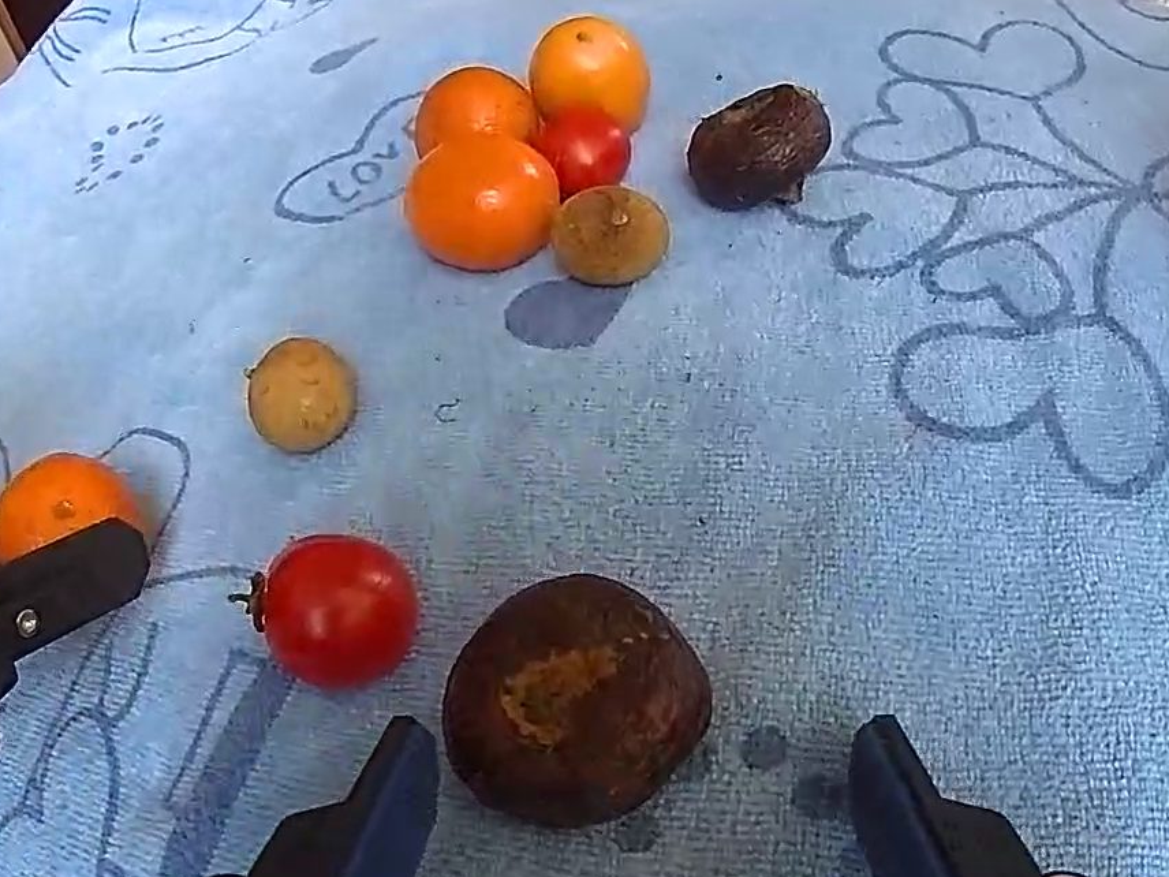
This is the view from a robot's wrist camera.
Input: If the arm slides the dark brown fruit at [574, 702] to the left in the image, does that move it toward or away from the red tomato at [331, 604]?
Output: toward
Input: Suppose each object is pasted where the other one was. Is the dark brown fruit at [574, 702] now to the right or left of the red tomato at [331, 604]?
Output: left
